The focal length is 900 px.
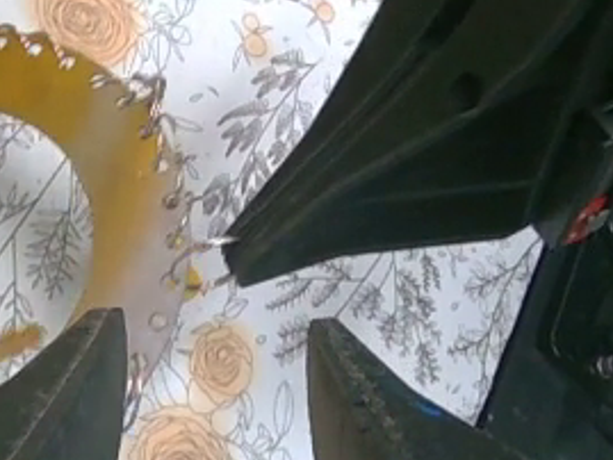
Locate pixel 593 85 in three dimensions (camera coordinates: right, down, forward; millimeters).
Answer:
(62, -31, 200)

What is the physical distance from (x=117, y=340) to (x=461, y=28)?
0.344 ft

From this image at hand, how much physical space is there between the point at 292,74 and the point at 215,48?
39 millimetres

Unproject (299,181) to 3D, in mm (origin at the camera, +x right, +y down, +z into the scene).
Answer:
(-2, -12, 224)

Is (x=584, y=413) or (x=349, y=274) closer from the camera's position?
(x=349, y=274)

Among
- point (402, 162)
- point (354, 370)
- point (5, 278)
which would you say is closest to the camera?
point (354, 370)

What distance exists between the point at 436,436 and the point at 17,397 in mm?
47

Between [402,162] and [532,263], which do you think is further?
[532,263]

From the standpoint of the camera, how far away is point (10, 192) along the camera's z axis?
298 mm

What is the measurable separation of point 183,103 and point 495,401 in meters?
0.19

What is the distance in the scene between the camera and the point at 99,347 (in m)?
0.12

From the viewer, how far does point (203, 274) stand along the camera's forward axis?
1.096 ft

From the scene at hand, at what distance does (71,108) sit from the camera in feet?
0.83

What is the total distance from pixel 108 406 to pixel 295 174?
0.11 metres

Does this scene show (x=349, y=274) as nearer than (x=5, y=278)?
No

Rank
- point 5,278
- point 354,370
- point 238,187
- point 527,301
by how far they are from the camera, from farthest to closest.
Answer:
point 527,301 → point 238,187 → point 5,278 → point 354,370

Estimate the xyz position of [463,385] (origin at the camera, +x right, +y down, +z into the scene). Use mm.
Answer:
(67, 68, 396)

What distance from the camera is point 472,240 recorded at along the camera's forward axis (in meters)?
0.25

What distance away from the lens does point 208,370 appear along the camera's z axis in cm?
32.5

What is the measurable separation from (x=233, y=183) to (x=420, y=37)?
16.3 cm

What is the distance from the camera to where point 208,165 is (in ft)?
1.15

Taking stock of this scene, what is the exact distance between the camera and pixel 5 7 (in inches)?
12.52

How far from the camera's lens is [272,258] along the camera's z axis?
0.759 feet
